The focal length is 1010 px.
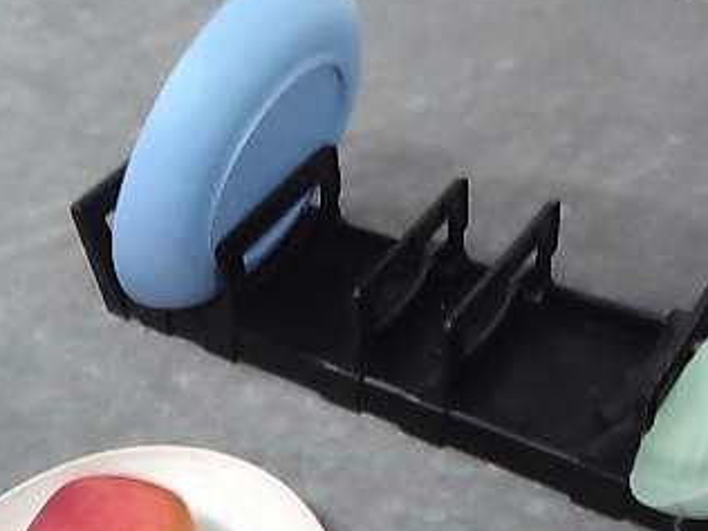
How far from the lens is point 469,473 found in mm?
478

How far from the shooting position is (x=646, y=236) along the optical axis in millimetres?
596

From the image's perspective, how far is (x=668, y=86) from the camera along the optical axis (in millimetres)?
713

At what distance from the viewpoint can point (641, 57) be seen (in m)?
0.746

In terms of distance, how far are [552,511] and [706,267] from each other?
188 mm

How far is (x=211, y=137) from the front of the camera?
45.9 centimetres

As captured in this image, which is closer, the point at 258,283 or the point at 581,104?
the point at 258,283

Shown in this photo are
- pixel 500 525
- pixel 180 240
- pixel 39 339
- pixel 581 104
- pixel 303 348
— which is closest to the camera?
pixel 500 525

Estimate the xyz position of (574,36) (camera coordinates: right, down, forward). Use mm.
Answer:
(162, -168, 782)

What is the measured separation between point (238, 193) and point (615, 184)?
0.834 feet

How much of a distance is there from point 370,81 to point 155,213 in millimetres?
343

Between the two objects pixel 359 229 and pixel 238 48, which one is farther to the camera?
pixel 359 229

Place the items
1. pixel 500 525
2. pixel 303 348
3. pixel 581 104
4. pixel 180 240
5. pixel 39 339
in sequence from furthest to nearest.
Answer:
pixel 581 104 > pixel 39 339 > pixel 303 348 > pixel 180 240 > pixel 500 525

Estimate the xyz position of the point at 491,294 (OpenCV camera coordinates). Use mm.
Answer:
(66, 14, 491)

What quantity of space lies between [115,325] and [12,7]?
1.656 ft

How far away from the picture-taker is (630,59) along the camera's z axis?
746mm

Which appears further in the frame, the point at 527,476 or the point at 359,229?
the point at 359,229

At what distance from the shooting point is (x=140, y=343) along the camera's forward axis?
0.576 metres

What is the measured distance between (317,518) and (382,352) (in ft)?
0.320

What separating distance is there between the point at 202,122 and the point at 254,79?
33 millimetres

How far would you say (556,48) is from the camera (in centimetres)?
77.4

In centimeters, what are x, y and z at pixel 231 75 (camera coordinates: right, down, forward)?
(-5.4, -8.4, 45.5)

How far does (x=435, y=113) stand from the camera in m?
0.727
